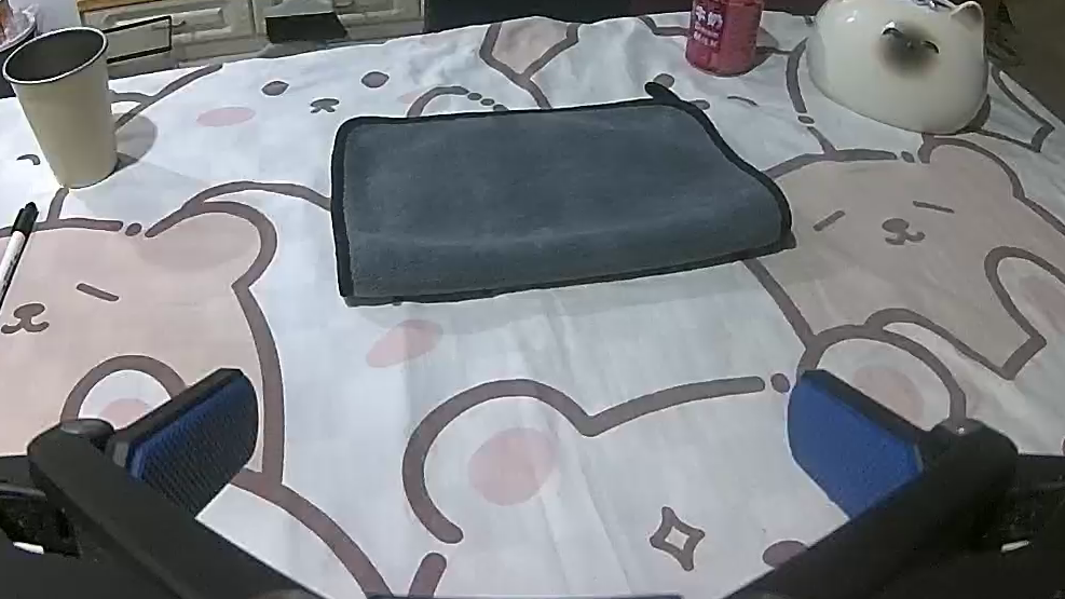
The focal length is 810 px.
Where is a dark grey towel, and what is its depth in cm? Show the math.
Position in the image: (455, 203)
Edge pixels: (333, 217), (755, 169)
Size in the image = √((755 − 333)² + (217 − 169)²) = 425 px
True size ≈ 29.8 cm
Depth = focal length × true size ÷ size in the image = 810 × 29.8 ÷ 425 = 56.8 cm
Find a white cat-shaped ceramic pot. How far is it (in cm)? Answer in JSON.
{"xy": [892, 52], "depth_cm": 63.5}
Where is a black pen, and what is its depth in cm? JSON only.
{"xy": [29, 213], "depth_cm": 51.9}
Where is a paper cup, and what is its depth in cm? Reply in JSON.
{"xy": [78, 154], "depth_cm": 53.7}
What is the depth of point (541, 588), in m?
0.339
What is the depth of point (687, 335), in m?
0.469
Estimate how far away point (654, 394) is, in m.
0.433
